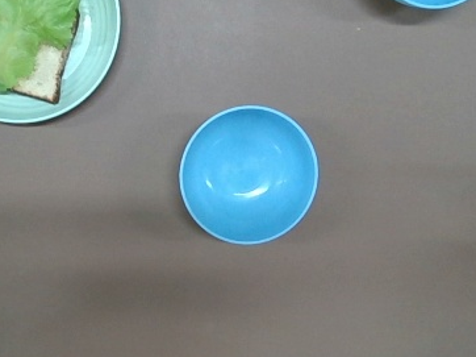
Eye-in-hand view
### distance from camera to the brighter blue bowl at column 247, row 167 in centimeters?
Close to 53.1 centimeters.

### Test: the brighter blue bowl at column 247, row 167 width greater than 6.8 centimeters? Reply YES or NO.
YES

